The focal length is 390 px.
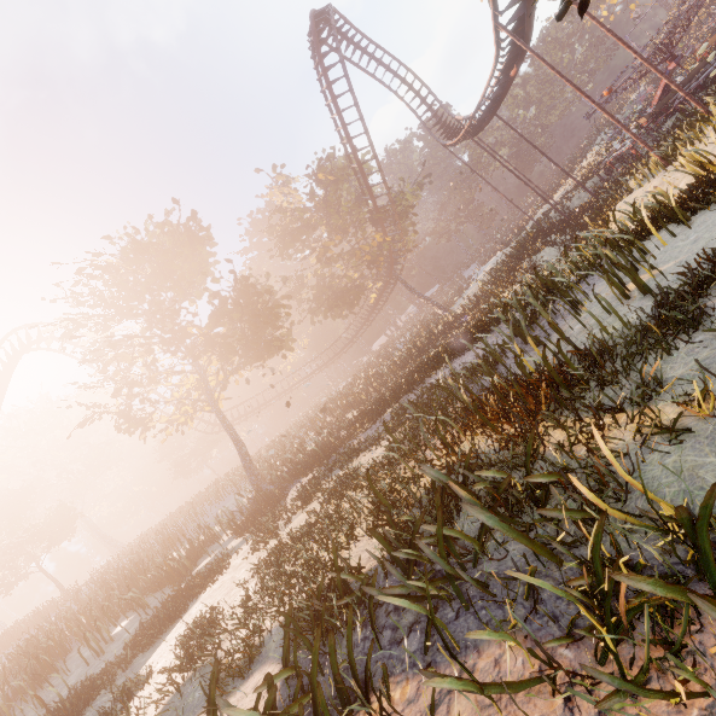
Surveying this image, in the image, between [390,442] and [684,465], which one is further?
[390,442]

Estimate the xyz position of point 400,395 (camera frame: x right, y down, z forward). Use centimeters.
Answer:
(184, 159, 1669)

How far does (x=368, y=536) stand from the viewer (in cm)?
647

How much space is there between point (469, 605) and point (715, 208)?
27.7 feet

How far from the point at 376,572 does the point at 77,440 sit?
58.6 metres

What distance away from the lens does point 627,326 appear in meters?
5.35

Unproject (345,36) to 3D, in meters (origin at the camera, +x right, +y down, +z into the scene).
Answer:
(-0.95, -26.12, 30.77)

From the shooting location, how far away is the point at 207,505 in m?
30.3

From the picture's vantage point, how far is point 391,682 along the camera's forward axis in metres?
3.41

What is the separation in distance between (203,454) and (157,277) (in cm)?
3685

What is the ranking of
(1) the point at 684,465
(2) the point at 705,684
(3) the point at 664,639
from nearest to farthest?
(2) the point at 705,684
(3) the point at 664,639
(1) the point at 684,465

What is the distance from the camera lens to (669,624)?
2.18 m

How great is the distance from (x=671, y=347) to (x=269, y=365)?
2524 inches

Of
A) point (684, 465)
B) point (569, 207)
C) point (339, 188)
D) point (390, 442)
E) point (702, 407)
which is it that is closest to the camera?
point (684, 465)

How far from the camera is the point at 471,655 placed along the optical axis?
9.50ft

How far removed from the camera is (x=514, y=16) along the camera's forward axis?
15.5 m

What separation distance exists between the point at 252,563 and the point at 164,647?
8.37ft

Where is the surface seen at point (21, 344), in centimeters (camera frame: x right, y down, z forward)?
(-2524, -105, 2969)

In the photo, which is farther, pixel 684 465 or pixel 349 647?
pixel 349 647

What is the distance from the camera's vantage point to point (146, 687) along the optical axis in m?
8.21

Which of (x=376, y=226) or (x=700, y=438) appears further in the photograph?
(x=376, y=226)

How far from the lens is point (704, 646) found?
1.98m

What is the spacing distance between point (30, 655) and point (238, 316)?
14.7 m
